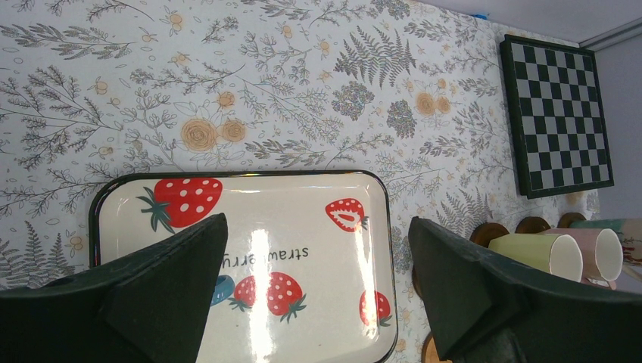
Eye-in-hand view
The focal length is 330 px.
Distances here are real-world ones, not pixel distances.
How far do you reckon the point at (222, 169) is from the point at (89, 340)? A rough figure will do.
34 cm
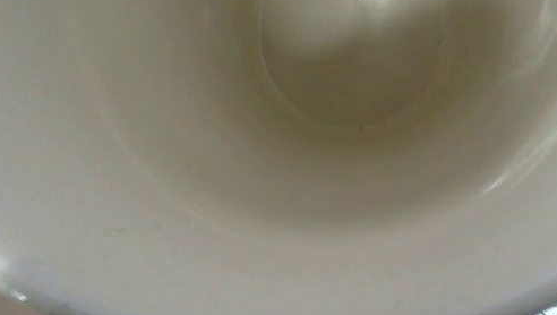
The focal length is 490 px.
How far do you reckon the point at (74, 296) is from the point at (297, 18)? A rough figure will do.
14 cm
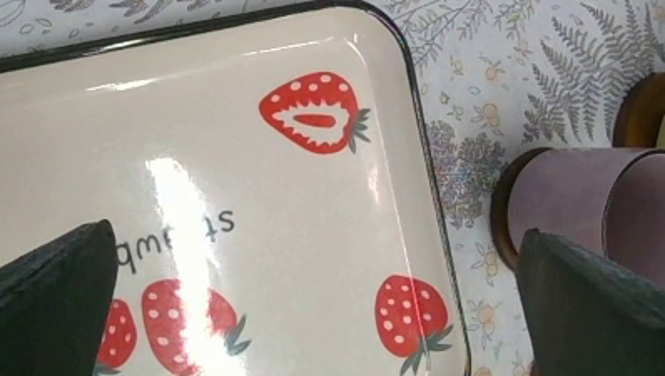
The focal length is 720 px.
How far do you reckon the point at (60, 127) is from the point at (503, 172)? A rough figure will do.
28 cm
